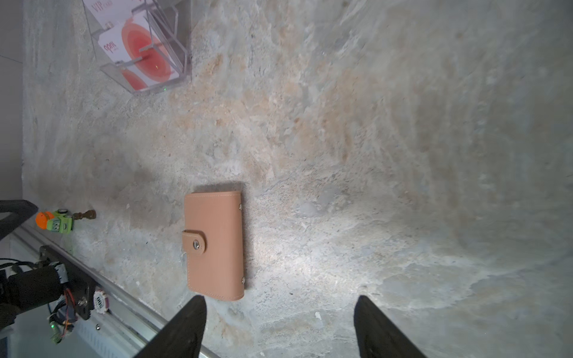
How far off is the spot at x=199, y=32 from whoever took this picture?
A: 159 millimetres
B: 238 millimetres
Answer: B
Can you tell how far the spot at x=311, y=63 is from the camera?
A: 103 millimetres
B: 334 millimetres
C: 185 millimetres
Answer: C
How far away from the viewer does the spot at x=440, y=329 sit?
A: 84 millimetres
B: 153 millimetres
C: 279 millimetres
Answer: B
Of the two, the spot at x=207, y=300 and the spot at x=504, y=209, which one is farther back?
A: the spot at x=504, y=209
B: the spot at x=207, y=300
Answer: B
